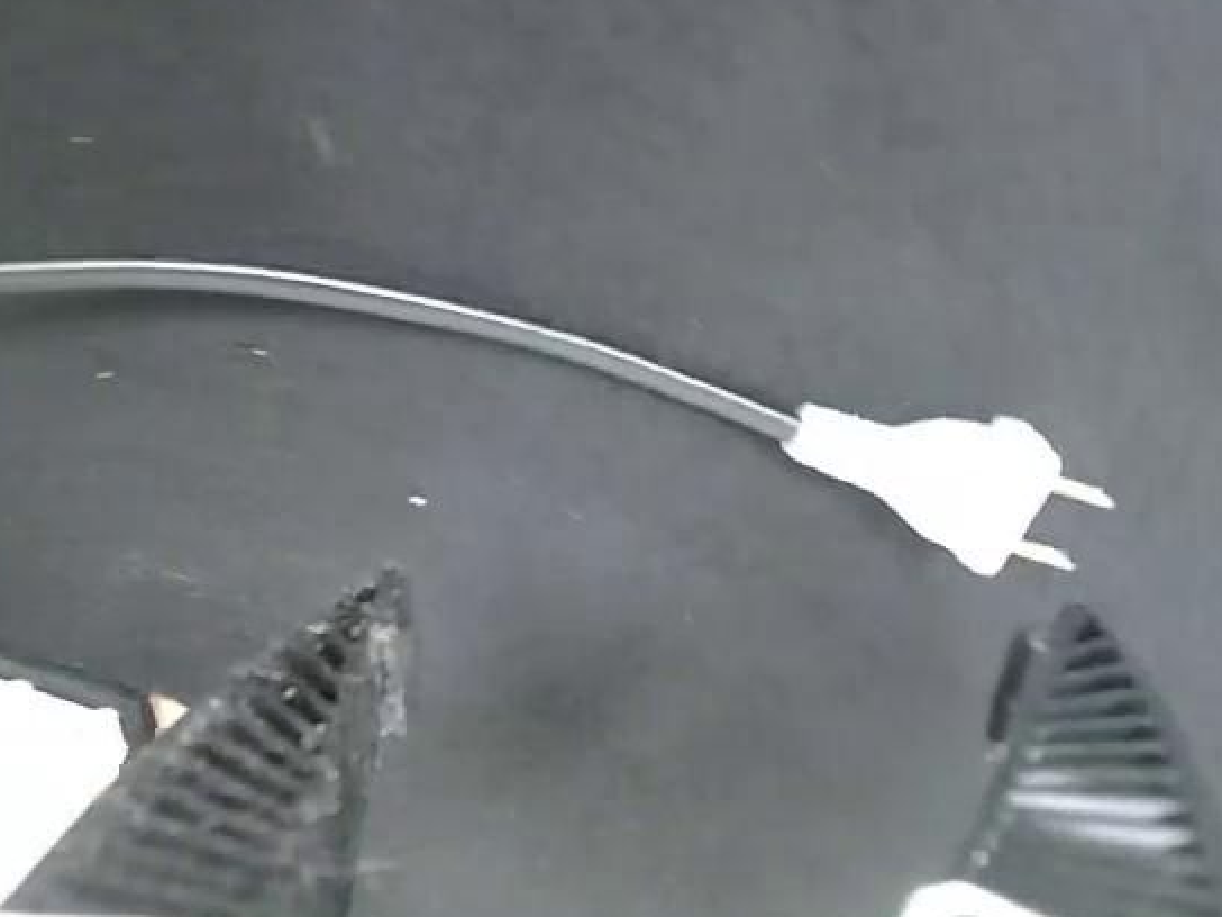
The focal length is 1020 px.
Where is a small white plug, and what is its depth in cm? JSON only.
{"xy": [971, 482], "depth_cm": 18.1}
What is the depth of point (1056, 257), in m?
0.168
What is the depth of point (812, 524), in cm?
18.4
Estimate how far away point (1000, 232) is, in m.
0.166
